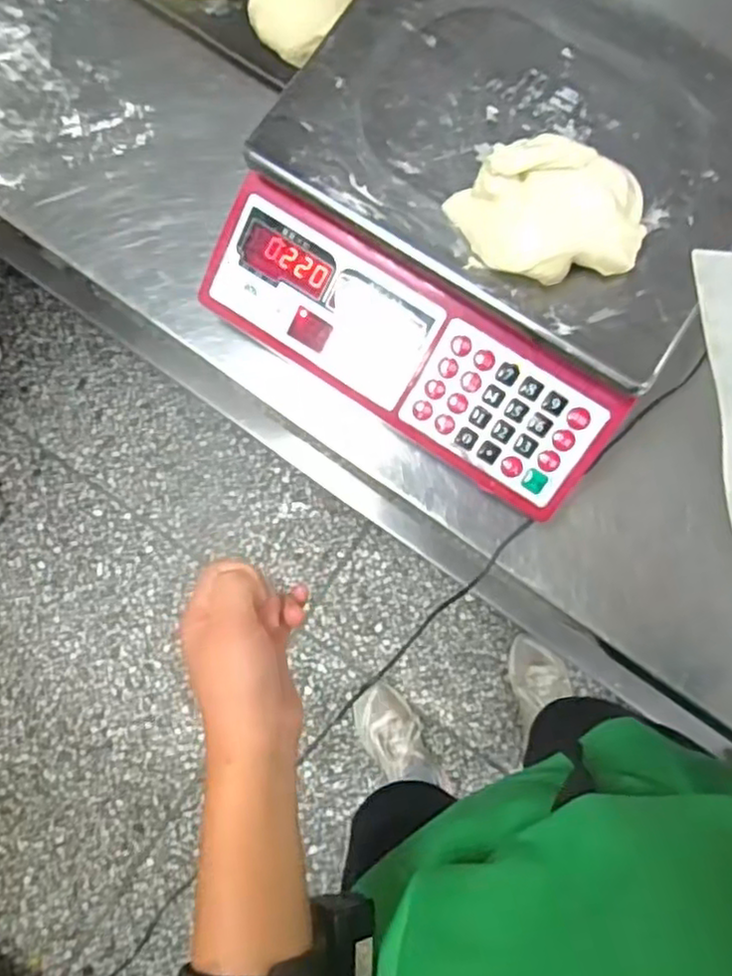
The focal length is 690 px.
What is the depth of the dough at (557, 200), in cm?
40.2
